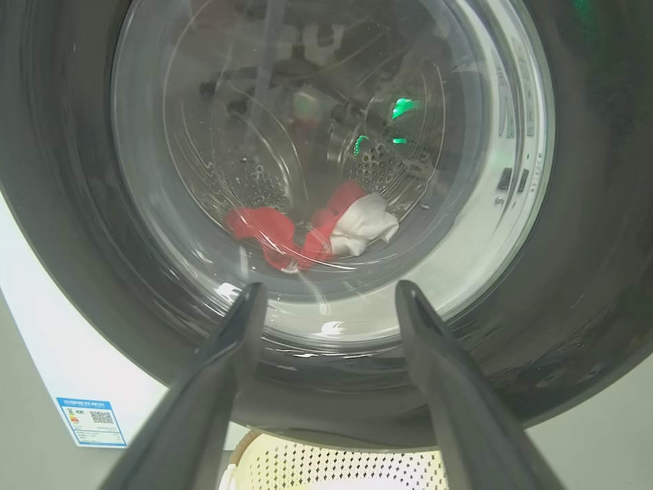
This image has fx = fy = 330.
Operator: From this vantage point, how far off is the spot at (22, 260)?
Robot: Close to 30.0 cm.
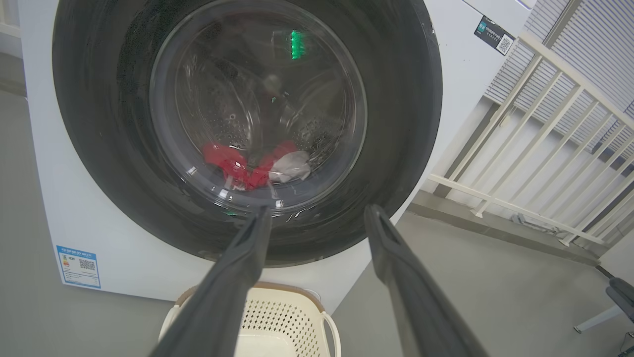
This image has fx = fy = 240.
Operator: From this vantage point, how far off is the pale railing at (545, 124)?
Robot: Close to 117.7 cm.
